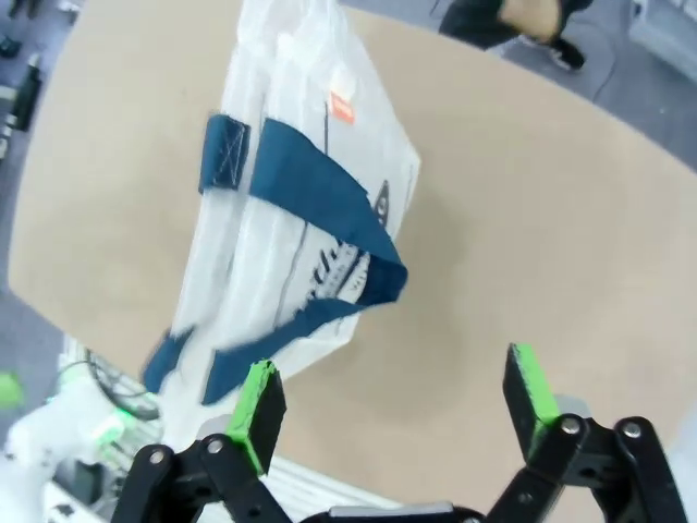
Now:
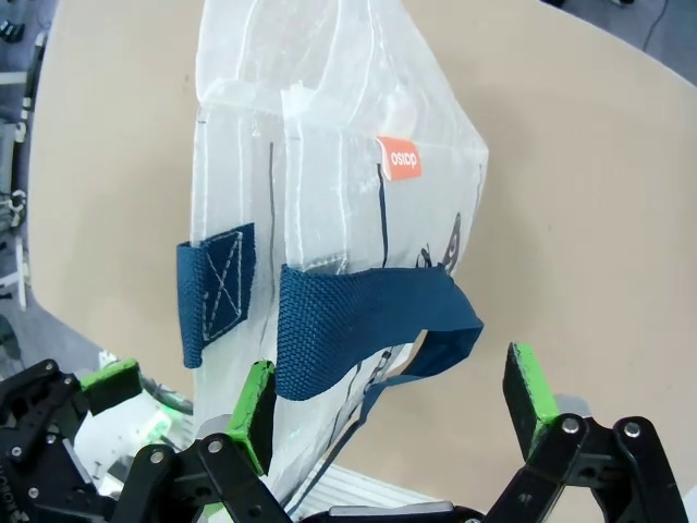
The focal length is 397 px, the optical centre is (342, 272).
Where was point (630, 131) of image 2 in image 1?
[547, 149]
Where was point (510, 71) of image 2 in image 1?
[450, 104]
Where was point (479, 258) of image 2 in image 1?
[420, 251]
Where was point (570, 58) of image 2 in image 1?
[498, 94]
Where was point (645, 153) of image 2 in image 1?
[560, 166]
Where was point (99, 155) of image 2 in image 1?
[101, 155]
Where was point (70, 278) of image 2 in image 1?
[53, 267]
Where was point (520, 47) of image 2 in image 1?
[459, 86]
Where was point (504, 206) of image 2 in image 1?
[441, 208]
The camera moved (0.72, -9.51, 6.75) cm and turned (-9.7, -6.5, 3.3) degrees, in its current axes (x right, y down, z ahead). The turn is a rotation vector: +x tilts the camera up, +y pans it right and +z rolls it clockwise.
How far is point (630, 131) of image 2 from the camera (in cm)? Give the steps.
Same point in image 1: (547, 149)
Lens distortion: too large to triangulate
Depth ~ 29.1 cm
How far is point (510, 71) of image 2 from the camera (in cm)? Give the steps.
Same point in image 1: (450, 104)
Lens distortion: too large to triangulate
Depth ~ 31.6 cm
